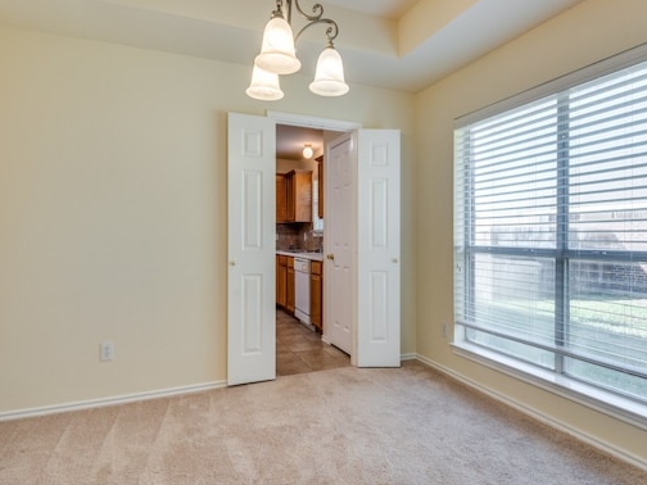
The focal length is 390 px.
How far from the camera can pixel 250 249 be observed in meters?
3.14

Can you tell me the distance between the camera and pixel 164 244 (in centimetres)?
291

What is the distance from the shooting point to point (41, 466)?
2070 millimetres

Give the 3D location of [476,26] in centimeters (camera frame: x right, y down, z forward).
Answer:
(101, -142, 248)

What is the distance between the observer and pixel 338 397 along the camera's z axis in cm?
292

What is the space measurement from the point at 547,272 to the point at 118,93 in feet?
10.5

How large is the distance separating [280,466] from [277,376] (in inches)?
49.5

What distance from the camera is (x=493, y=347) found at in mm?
3057

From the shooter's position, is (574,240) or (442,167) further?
(442,167)

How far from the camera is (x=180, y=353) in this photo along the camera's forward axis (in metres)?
2.99

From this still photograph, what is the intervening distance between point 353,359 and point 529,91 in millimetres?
2578

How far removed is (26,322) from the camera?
2601 mm

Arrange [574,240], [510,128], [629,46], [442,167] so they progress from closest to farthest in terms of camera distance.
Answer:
1. [629,46]
2. [574,240]
3. [510,128]
4. [442,167]

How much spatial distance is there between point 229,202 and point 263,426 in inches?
63.0

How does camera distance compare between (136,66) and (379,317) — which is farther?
(379,317)

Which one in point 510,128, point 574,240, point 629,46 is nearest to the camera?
point 629,46

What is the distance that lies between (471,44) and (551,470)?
2.67m

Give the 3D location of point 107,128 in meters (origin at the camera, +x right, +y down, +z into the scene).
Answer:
(-1.53, -0.81, 2.72)

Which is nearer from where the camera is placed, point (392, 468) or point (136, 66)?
point (392, 468)

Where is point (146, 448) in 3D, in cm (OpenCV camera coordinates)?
(-98, 113, 223)

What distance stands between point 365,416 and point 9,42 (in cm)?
336

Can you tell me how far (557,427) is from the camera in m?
2.44

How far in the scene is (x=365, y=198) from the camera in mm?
3515
